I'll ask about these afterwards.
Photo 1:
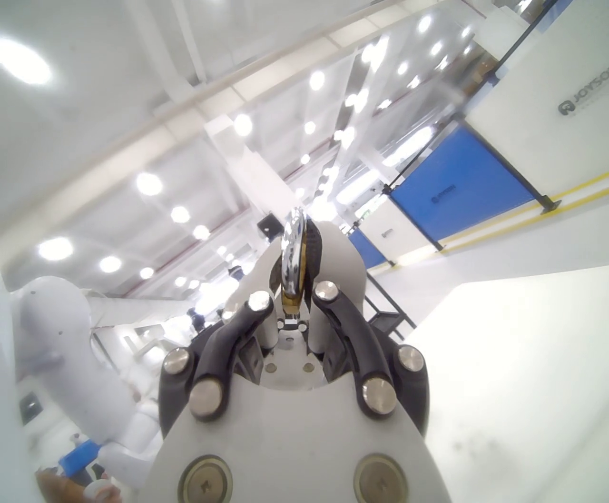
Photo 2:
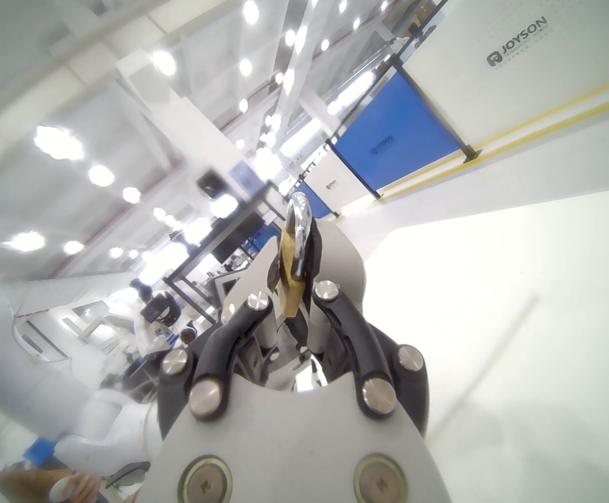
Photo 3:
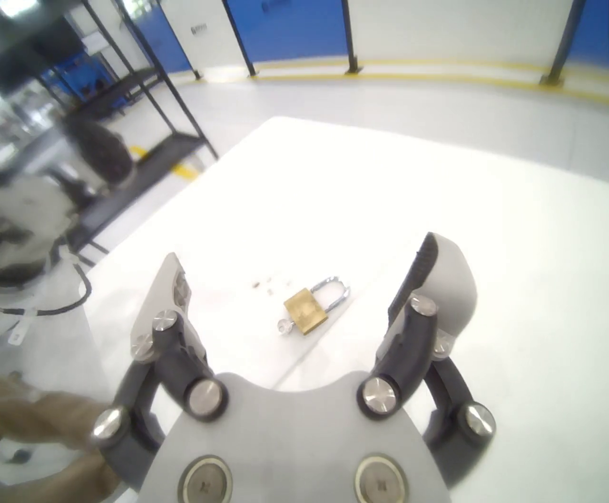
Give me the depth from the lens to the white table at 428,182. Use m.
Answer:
0.3 m
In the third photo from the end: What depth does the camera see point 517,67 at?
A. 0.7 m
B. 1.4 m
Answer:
B
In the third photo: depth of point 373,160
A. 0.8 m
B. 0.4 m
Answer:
B
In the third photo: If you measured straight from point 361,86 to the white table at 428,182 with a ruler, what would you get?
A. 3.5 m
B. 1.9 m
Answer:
B
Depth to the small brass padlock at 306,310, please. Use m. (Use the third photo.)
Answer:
0.3 m
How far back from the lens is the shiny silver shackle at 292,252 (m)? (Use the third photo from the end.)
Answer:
0.1 m
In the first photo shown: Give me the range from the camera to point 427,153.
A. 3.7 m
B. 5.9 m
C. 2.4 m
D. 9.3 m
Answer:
C
